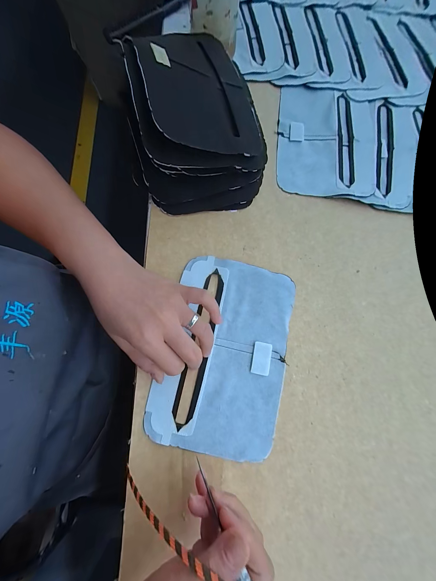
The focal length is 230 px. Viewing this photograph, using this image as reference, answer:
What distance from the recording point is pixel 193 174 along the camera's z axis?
0.249m

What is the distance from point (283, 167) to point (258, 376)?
26.6 centimetres

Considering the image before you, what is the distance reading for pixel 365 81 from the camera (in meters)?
0.336

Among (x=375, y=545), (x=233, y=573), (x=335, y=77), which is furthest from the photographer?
(x=335, y=77)

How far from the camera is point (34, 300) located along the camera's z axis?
16.9 cm

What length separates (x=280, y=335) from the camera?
0.248 meters

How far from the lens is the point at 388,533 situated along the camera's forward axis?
211 mm

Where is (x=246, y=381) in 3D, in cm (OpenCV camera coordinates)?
(3.0, 9.6, 23.7)

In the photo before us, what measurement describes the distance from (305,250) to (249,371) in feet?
0.522

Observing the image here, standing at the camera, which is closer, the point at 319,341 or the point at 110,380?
the point at 319,341

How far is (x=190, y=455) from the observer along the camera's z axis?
0.728ft

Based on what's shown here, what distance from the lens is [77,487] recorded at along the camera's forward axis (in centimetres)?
33.3

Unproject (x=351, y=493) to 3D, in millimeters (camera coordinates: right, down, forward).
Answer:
(129, 196, 218)

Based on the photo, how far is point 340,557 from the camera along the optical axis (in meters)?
0.205

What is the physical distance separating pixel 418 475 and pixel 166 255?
0.343 meters

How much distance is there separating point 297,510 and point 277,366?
0.129m

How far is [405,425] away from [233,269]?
0.791ft

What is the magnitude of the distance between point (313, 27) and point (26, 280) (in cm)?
53.8

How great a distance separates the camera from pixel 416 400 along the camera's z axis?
23.9 cm

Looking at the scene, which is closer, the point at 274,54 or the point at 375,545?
the point at 375,545

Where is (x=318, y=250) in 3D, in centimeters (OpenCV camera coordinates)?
(12.3, -4.9, 27.8)

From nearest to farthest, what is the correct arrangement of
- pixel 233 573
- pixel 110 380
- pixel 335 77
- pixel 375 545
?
1. pixel 233 573
2. pixel 375 545
3. pixel 110 380
4. pixel 335 77

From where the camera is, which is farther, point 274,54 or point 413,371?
point 274,54
